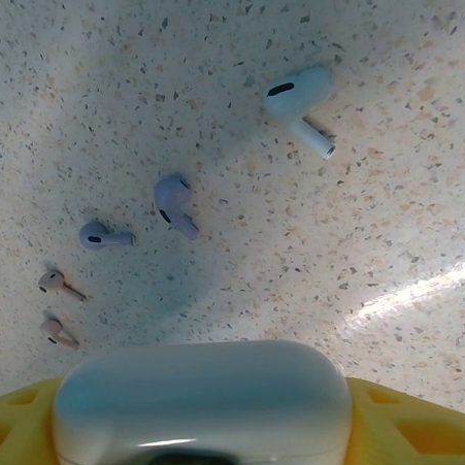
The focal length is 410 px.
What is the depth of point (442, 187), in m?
0.138
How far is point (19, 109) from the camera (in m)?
0.210
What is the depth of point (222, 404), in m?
0.067
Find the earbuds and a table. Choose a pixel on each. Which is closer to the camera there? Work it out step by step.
Earbuds: at (176, 201), depth ≈ 18.4 cm
Table: at (21, 103), depth ≈ 20.7 cm
Comparison: 18.4 < 20.7
Closer: earbuds
